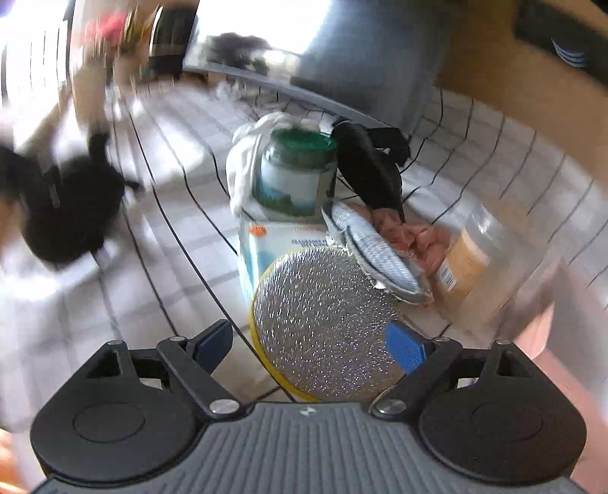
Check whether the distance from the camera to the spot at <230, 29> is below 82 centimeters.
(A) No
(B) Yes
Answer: (B)
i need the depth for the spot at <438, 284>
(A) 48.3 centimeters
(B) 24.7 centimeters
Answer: (B)
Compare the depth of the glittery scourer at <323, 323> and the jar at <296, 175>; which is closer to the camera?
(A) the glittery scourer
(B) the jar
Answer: (A)
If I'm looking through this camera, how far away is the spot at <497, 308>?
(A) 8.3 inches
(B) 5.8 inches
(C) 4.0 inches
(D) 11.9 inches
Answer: (A)
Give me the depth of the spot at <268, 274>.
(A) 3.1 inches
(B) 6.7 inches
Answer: (B)
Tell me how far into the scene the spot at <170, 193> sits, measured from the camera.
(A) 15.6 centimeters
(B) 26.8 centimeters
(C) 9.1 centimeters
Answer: (B)
